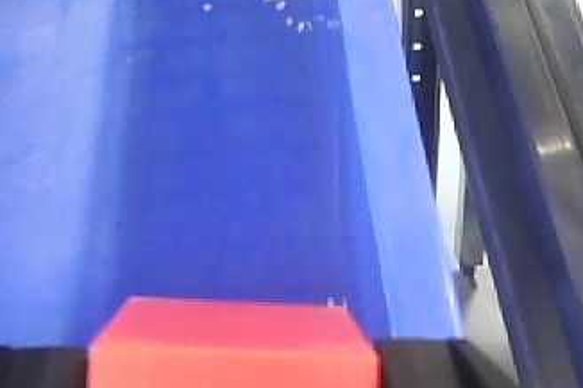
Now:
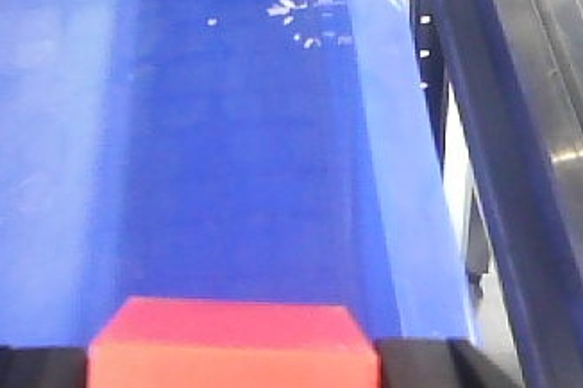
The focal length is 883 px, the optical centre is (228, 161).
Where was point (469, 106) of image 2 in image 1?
[458, 92]
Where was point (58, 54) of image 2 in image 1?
[57, 39]
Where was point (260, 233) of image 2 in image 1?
[253, 207]
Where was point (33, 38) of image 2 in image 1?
[33, 24]
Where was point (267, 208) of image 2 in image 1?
[260, 183]
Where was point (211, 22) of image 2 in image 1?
[207, 7]
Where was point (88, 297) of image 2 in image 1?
[88, 269]
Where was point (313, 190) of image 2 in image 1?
[305, 166]
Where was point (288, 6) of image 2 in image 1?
out of view
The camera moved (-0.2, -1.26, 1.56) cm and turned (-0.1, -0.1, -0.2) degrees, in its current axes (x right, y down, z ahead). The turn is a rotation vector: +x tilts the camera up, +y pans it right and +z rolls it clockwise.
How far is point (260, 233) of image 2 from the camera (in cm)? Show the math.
In image 1: (253, 207)
Lens distortion: small
Without the rotation = (253, 207) rotated by (0.1, 0.1, 0.2) degrees = (254, 206)
Parallax in y = 206 - 233 = -27 px
Pixels from centre = 206 - 161 = 45 px
Depth = (focal length · move down - pixels from centre · move ahead) / parallax = (883 · (-1.26) - 45 · 1.56) / (-27) = (-1112.58 - 70.2) / (-27) = -1182.78 / (-27) = 43.8 cm
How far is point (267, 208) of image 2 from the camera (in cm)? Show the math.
In image 1: (260, 183)
Lens distortion: small
Without the rotation = (260, 183) rotated by (0.1, 0.1, 0.2) degrees = (261, 182)
Parallax in y = 182 - 208 = -26 px
Pixels from centre = 182 - 161 = 21 px
Depth = (focal length · move down - pixels from centre · move ahead) / parallax = (883 · (-1.26) - 21 · 1.56) / (-26) = (-1112.58 - 32.76) / (-26) = -1145.34 / (-26) = 44.1 cm
